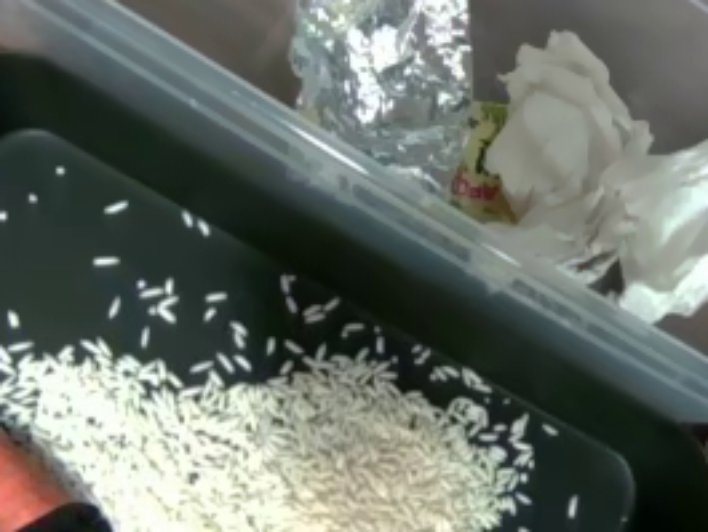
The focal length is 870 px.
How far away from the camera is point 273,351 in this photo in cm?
29.3

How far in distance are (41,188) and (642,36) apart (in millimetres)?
208

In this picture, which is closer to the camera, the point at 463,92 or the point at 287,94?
the point at 463,92

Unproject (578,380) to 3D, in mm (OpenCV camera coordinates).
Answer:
(77, 40, 292)

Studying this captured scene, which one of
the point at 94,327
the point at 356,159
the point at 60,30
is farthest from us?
the point at 94,327

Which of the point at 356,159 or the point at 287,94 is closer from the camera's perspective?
the point at 356,159

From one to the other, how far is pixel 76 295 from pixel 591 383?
0.554 feet

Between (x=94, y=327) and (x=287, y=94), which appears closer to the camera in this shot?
(x=94, y=327)

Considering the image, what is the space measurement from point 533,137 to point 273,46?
0.324 ft

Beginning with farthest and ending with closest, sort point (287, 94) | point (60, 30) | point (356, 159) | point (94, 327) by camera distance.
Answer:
1. point (287, 94)
2. point (94, 327)
3. point (60, 30)
4. point (356, 159)

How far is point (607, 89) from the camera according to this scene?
0.995ft

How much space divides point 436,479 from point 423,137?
115 mm

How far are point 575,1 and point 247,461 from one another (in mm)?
193

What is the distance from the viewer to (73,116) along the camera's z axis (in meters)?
0.289

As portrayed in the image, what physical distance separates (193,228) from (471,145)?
0.324ft

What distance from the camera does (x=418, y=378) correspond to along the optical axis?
0.299 meters

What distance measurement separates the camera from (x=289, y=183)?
0.877ft

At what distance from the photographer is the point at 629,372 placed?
10.11 inches

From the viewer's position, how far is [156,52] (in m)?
0.210

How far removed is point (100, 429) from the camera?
28.0 centimetres

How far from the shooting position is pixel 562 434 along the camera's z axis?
0.304m

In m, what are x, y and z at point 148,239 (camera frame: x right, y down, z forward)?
(-0.064, -0.009, 0.295)

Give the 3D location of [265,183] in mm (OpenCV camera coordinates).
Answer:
(-26, -26, 280)
